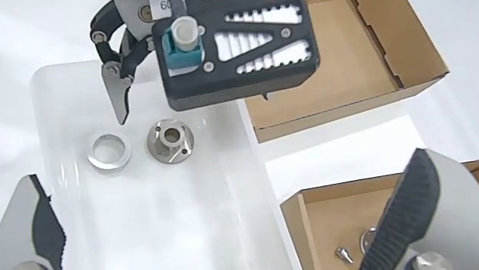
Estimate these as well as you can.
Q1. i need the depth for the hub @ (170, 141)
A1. Approximately 17.0 in.

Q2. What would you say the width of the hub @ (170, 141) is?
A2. Approximately 2.1 in.

